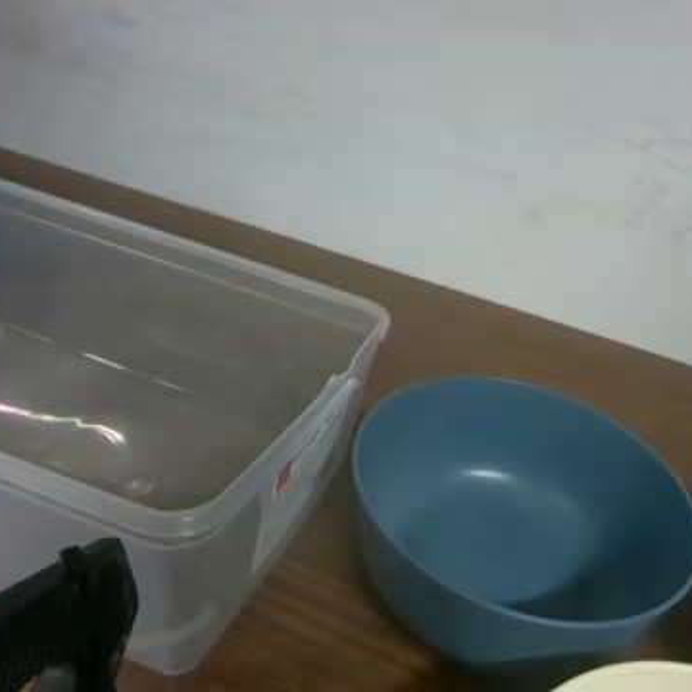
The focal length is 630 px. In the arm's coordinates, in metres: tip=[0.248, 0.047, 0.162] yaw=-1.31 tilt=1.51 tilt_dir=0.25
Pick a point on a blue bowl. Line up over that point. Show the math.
Blue bowl: at (531, 521)
Going straight down, the gripper lands: below the picture
Error right in the picture: about 0.091 m
Error up in the picture: about 0.204 m
Picture right, in the arm's axes = (cos(yaw), sin(yaw)) = (cos(-1.31), sin(-1.31)) = (0.258, -0.966)
Picture up, in the arm's axes = (-sin(yaw), cos(yaw)) = (0.966, 0.258)
Move = error right * picture right + error up * picture up = 0.091 * (0.258, -0.966) + 0.204 * (0.966, 0.258) = (0.221, -0.035) m
New position = tip + move = (0.248, 0.047) + (0.221, -0.035) = (0.469, 0.012) m
Length of the move = sqrt(0.221^2 + (-0.035)^2) = 0.224 m
Lined up before moving (within 0.02 m)? 0.224 >= 0.02, so no
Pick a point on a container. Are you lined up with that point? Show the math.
Container: at (97, 377)
Going straight down, the gripper lands: below the picture
Error right in the picture: about -0.185 m
Error up in the picture: about 0.267 m
Picture right, in the arm's axes = (cos(yaw), sin(yaw)) = (cos(-1.31), sin(-1.31)) = (0.258, -0.966)
Picture up, in the arm's axes = (-sin(yaw), cos(yaw)) = (0.966, 0.258)
Move = error right * picture right + error up * picture up = -0.185 * (0.258, -0.966) + 0.267 * (0.966, 0.258) = (0.210, 0.248) m
New position = tip + move = (0.248, 0.047) + (0.210, 0.248) = (0.458, 0.295) m
Length of the move = sqrt(0.210^2 + 0.248^2) = 0.325 m
Lined up (within 0.02 m)? 0.325 >= 0.02, so no
